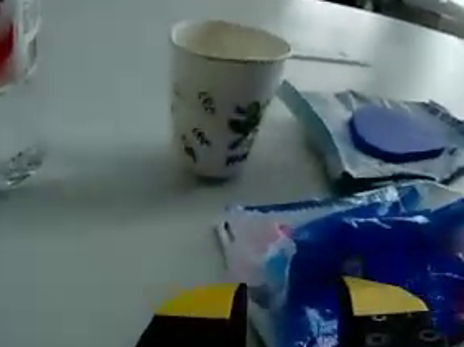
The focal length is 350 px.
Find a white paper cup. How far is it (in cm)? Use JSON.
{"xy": [226, 63], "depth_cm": 15.9}
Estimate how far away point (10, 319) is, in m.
0.094
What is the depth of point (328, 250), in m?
0.136
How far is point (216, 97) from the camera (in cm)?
16.9
